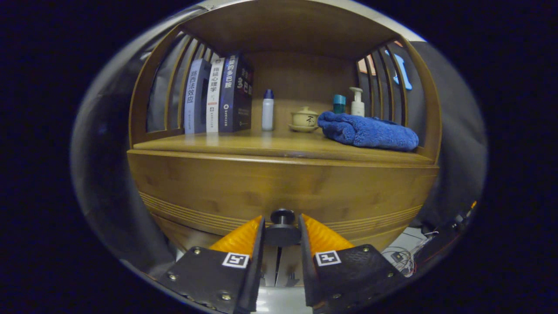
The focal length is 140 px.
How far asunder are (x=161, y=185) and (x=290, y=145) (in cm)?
19.4

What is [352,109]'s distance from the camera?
37.8 cm

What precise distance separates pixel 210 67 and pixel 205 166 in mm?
375

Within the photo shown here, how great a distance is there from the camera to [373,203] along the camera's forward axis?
151 millimetres

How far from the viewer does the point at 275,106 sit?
1.488 ft

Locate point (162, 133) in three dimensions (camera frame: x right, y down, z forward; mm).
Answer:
(-263, -74, 223)

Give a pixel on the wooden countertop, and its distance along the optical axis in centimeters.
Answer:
[244,146], 15.3 centimeters

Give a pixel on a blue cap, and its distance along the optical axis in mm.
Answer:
[268, 93], 360 mm

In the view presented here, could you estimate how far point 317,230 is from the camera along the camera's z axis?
10.7cm

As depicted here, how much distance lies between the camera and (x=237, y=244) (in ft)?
0.28

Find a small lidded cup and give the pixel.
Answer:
(304, 118)

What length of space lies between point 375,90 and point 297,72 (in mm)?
276

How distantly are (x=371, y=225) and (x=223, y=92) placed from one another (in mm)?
434

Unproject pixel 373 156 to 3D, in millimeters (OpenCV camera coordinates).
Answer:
(111, -8, 149)

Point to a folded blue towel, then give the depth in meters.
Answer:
(368,131), 0.176 meters

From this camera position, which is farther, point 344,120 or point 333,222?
point 344,120

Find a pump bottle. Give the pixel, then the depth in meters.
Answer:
(357,102), 0.358 meters

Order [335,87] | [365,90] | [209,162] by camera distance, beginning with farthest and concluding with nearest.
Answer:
[335,87] → [365,90] → [209,162]

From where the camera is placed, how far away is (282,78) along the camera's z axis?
1.379 feet

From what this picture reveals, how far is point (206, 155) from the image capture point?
0.464 feet

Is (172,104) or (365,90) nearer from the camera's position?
(172,104)

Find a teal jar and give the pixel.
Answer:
[339, 104]

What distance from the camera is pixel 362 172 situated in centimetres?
13.9
